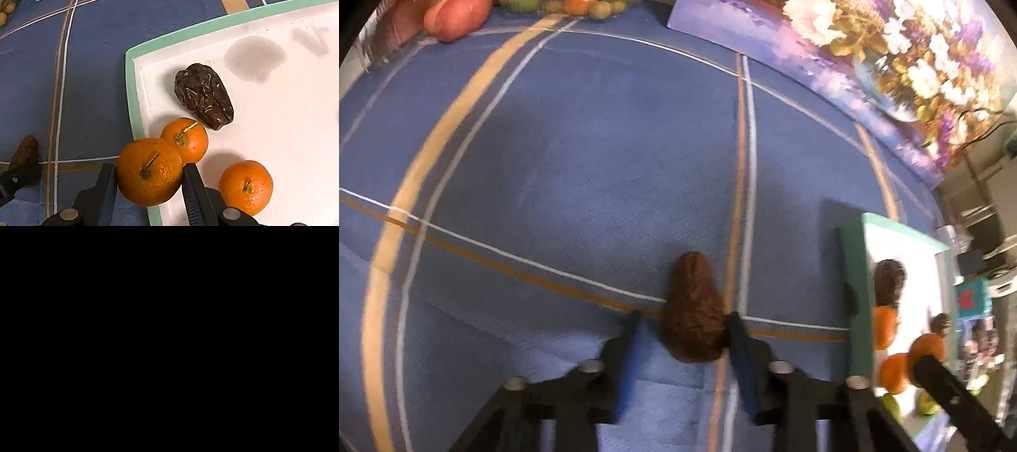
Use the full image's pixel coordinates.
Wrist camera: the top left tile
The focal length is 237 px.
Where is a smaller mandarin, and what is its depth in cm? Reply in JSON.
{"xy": [185, 140], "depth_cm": 16.2}
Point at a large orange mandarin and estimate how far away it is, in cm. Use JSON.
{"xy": [150, 169], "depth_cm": 11.2}
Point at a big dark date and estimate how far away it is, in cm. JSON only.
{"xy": [203, 96], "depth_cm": 17.3}
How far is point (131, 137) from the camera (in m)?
0.209
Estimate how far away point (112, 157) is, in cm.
20.7
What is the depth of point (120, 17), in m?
0.274
